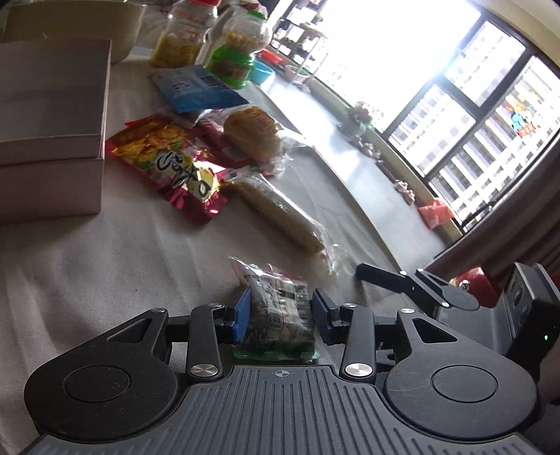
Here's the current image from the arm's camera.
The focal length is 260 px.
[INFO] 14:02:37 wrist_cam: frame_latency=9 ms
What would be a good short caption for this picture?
Robot gripper among colourful packets

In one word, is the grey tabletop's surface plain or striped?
Plain

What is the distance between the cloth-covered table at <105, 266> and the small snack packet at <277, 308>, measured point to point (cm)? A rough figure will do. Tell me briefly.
11 centimetres

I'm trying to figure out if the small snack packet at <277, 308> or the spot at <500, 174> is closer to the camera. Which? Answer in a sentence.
That would be the small snack packet at <277, 308>.

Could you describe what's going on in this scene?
A dark gripper is at a packet on a grey tabletop, with several other colourful packets lying farther along it. A black game controller sits in the foreground, and a pale box stands on the left. Jars are visible at the far end, and bright windows are on the right.

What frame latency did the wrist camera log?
The logged frame latency was 9 ms.

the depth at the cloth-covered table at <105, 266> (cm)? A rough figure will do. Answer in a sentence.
Its depth is about 14 centimetres.

